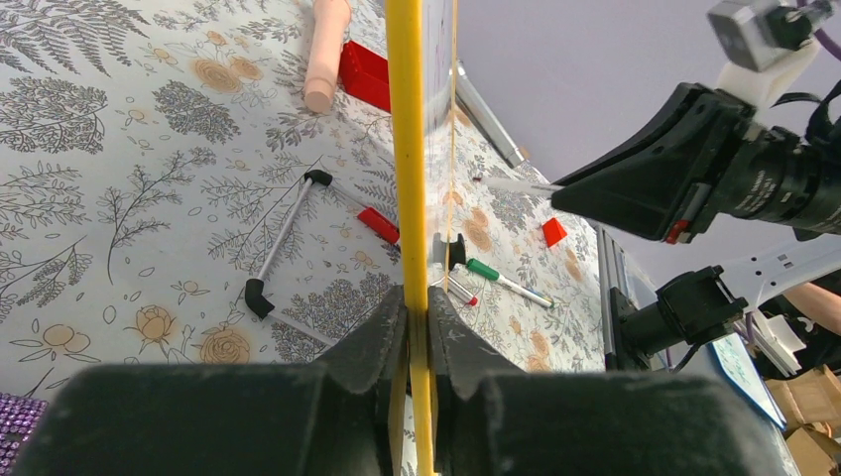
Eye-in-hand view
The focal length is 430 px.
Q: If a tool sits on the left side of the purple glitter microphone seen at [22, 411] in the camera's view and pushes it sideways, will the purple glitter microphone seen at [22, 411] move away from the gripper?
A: no
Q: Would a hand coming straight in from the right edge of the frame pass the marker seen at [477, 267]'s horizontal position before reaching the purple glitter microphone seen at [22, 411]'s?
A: yes
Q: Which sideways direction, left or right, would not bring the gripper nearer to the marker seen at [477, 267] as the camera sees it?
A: left
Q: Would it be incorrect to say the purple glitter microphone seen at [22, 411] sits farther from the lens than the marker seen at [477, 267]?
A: yes
